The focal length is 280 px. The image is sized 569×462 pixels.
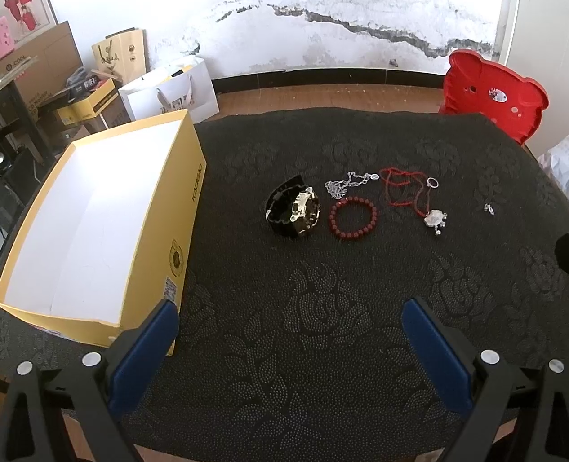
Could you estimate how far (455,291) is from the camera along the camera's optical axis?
0.27m

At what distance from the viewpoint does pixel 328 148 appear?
0.43 meters

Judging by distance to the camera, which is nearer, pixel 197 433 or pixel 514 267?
pixel 197 433

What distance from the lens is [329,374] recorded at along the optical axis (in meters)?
0.24

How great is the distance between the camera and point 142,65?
4.099 ft

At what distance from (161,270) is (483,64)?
2.734 ft

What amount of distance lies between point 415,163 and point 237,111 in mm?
1231

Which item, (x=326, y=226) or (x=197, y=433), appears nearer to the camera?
(x=197, y=433)

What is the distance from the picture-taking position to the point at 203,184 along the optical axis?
1.347 ft

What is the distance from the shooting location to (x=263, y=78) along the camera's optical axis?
1480mm

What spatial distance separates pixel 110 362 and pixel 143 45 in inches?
68.86

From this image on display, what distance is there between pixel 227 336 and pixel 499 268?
347 millimetres

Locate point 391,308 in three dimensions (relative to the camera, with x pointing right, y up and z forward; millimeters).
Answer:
(115, -85, 273)

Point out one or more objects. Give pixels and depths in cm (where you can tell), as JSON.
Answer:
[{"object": "small silver ring", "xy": [432, 182]}, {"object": "red cord necklace", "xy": [404, 191]}, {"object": "table", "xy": [332, 334], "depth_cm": 26.5}, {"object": "yellow box", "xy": [180, 222], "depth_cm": 31.0}, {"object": "silver chain", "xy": [350, 184]}, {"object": "red chair", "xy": [494, 96], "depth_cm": 53.7}]

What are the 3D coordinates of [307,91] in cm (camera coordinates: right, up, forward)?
(13.2, 81.9, 146.7)

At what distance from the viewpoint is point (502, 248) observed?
294 mm

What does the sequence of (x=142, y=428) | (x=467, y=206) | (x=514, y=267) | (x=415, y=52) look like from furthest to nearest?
(x=415, y=52), (x=467, y=206), (x=514, y=267), (x=142, y=428)

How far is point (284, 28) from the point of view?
1235 millimetres
